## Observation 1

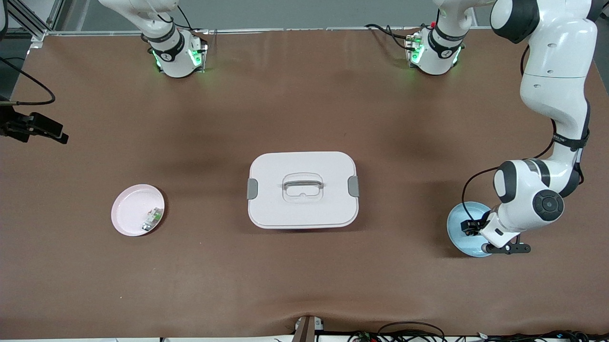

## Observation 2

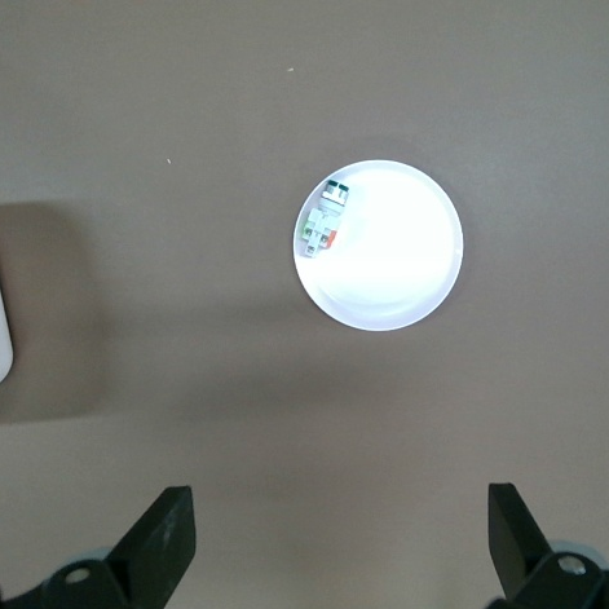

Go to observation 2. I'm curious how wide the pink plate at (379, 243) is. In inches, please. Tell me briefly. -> roughly 7.3 in
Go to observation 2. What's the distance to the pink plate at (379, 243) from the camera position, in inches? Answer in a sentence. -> The pink plate at (379, 243) sits about 22.0 in away.
